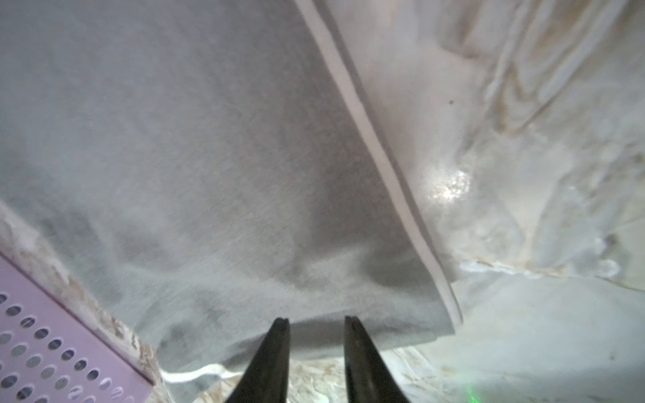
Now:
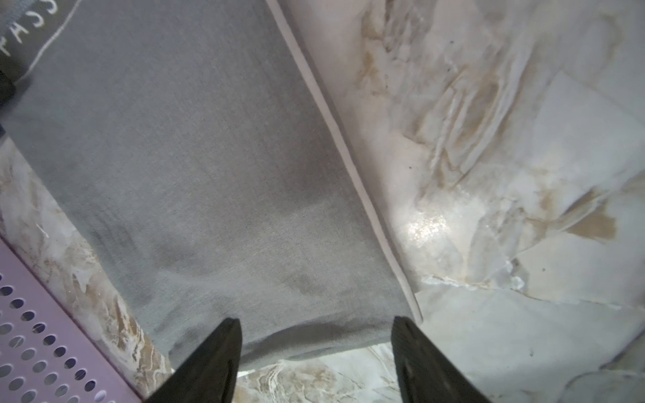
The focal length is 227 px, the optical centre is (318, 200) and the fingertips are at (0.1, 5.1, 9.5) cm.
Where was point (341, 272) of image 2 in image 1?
[348, 261]
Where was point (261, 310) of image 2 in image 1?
[251, 306]
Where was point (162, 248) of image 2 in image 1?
[123, 237]
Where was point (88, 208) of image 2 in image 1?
[28, 192]
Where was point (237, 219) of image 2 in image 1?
[199, 197]
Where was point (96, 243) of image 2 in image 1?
[48, 234]
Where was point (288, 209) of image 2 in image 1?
[265, 179]
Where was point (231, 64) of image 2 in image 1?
out of view
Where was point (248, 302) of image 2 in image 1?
[236, 297]
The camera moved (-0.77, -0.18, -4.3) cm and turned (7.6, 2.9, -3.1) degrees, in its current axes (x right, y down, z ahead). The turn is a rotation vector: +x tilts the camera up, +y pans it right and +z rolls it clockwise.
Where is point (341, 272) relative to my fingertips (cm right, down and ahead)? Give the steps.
Match in image 1: (348, 261)
Lens distortion: small
Without the rotation = (348, 261) rotated by (-7.6, -2.9, 3.1) degrees = (333, 296)
Shift in y = 296 - 272 = 24 px
Pixels from centre = 296 - 200 = 96 px
Depth = (focal length × move down - pixels from centre × move ahead) / shift = (227 × (-0.18) - 96 × (-4.3)) / 24 = (-40.86 - (-412.8)) / 24 = 371.94 / 24 = 15.5 cm
Right of the camera ≈ 1.6 cm
Down from the camera ≈ 4.6 cm
Offset = (right, down, depth) - fingertips = (1.6, 4.6, 15.5) - (0.1, 5.1, 9.5) = (1.5, -0.5, 6.0) cm
Would the fingertips close on that exact spot? no
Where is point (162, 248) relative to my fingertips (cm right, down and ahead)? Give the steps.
Match in image 1: (123, 237)
Lens distortion: small
Without the rotation = (123, 237) rotated by (-7.6, -2.9, 3.1) degrees = (93, 259)
Shift in x = 93 - 162 = -69 px
Pixels from centre = 93 - 318 = -225 px
Depth = (focal length × move right - pixels from centre × move ahead) / shift = (227 × (-0.77) - (-225) × (-4.3)) / (-69) = (-174.79 - 967.5) / (-69) = -1142.29 / (-69) = 16.6 cm
Right of the camera ≈ -11.4 cm
Down from the camera ≈ 3.2 cm
Offset = (right, down, depth) - fingertips = (-11.4, 3.2, 16.6) - (0.1, 5.1, 9.5) = (-11.5, -1.9, 7.1) cm
Would the fingertips close on that exact spot? no
